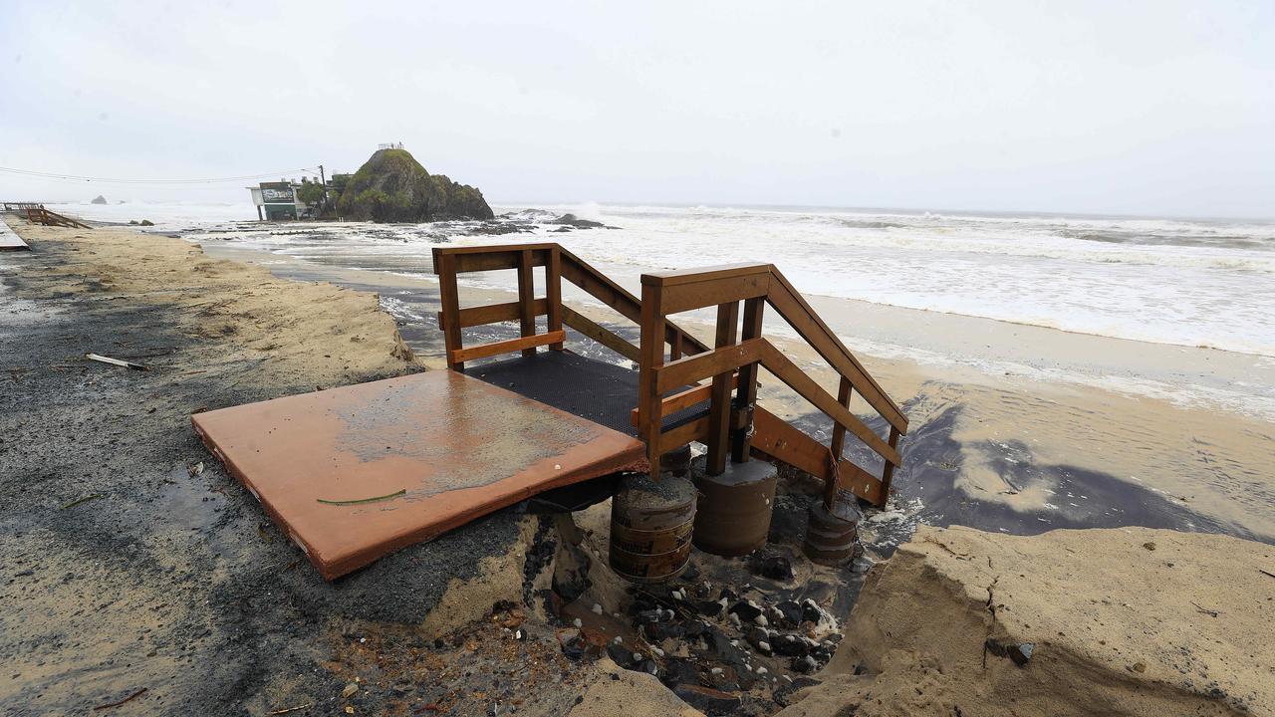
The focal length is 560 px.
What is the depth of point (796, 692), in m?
3.074
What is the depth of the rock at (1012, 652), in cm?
217.0
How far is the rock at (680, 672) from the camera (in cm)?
302.5
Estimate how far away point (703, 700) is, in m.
2.850
